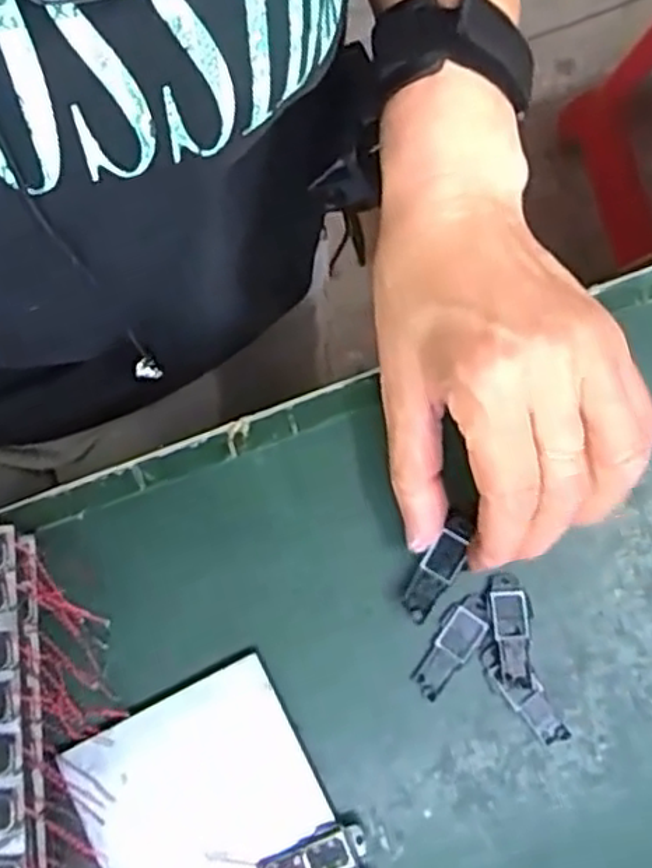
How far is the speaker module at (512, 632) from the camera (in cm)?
31.4
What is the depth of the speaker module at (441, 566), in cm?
31.2
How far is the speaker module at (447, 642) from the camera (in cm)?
31.3
